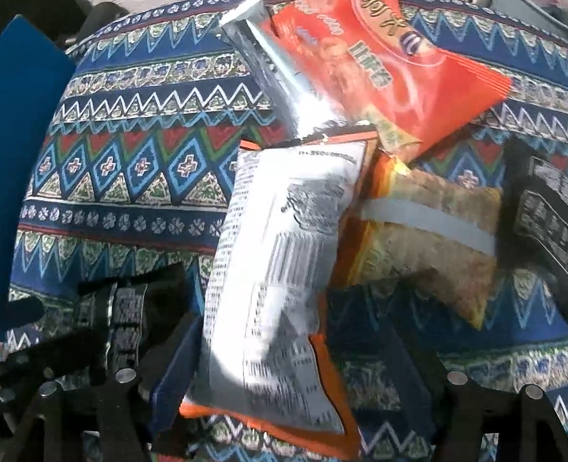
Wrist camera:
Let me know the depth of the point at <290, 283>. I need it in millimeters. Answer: Approximately 98 mm
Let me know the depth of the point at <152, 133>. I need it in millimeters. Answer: Approximately 190 mm
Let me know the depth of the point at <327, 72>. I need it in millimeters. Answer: Approximately 156 mm
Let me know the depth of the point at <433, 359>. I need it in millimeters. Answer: Approximately 76 mm
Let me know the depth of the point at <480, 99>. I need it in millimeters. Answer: Approximately 122 mm
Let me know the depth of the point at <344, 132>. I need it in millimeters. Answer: Approximately 140 mm
